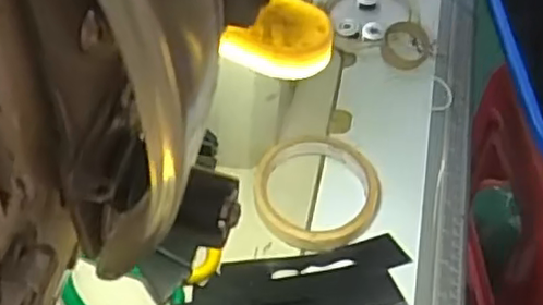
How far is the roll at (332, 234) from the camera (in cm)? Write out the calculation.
Edge pixels: (253, 194), (381, 194)
Real size ≈ 9.5 cm
Size in pixels = 381 − 253 = 128 px
Focal length ≈ 720 px
Distance from the camera = focal length × real size ÷ size in pixels = 720 × 9.5 ÷ 128 = 53.4 cm
